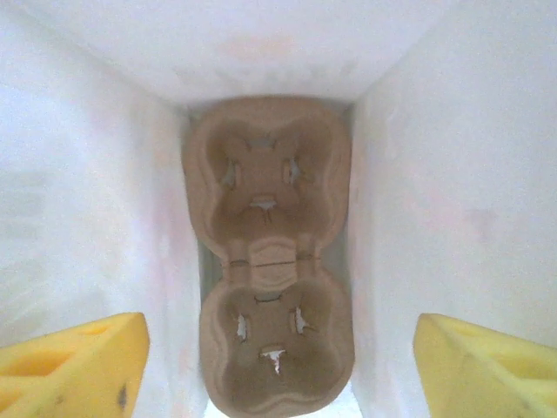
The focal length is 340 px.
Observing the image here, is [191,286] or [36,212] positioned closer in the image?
[36,212]

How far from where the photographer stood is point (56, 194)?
0.316ft

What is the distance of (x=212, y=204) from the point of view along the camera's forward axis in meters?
0.215

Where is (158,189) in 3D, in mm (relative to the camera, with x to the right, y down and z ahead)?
(-58, -10, 166)

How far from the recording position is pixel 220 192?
0.717 ft

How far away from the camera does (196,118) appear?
0.677ft

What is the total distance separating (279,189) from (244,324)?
0.367ft

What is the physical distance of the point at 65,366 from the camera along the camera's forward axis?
0.211ft

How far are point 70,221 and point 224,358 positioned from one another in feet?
0.525

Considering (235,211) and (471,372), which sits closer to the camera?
(471,372)

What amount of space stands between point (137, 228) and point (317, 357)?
0.173 meters

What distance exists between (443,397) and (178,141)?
16.8 cm

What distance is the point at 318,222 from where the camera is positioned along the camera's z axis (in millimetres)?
238

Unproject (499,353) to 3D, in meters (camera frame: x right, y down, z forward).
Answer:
(0.046, 0.030, 0.070)

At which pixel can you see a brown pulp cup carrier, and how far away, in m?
(270, 261), 0.231 m

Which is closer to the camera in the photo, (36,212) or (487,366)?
(487,366)

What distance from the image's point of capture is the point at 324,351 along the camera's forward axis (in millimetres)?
248

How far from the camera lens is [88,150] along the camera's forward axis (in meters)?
0.111
